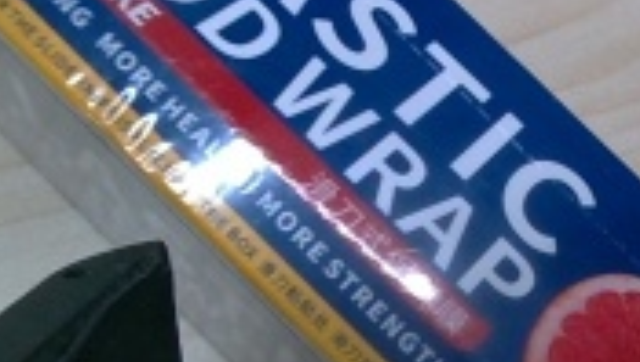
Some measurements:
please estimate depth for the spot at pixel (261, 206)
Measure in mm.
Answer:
It's about 98mm away.
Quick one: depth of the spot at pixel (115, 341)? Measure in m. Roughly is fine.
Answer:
Approximately 0.08m.
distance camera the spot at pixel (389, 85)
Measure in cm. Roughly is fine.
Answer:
Close to 11cm.
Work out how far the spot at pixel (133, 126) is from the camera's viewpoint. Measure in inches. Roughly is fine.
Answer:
Depth: 4in.
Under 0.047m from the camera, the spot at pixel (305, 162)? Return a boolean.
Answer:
False
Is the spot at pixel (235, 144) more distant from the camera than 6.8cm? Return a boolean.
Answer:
True
